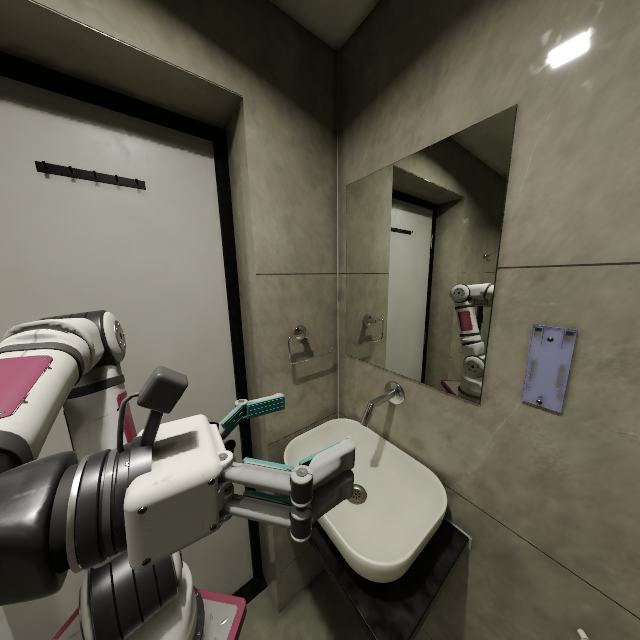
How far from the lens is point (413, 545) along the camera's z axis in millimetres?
566

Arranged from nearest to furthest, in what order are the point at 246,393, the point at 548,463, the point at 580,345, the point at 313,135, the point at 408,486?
the point at 580,345 → the point at 548,463 → the point at 408,486 → the point at 313,135 → the point at 246,393

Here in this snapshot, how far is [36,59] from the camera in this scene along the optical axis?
0.535m

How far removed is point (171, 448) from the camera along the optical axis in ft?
0.548

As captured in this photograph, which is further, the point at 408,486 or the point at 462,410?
the point at 408,486

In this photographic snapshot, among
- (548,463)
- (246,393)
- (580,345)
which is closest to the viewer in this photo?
(580,345)

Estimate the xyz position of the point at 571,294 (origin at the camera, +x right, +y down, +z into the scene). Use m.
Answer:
(0.485, -0.049, 0.437)

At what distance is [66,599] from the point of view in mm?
722

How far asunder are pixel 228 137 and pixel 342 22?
0.506m

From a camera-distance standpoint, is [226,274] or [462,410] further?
[226,274]

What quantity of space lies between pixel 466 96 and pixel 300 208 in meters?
0.517

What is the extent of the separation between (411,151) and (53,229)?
100.1 centimetres

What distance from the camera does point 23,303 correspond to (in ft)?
1.930

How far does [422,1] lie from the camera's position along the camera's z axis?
1.899ft

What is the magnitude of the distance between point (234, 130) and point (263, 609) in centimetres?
197.7

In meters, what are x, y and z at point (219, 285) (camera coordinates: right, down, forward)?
(-0.384, -0.132, 0.866)

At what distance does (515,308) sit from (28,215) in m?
1.202

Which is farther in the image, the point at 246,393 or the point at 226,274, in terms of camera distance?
the point at 246,393

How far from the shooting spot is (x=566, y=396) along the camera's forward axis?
0.460 metres

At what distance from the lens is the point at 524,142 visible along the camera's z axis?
463 millimetres

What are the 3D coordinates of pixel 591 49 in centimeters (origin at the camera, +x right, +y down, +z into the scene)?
(46.0, -45.9, 38.4)

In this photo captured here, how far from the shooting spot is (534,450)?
0.511m

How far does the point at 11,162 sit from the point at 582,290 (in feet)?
4.220
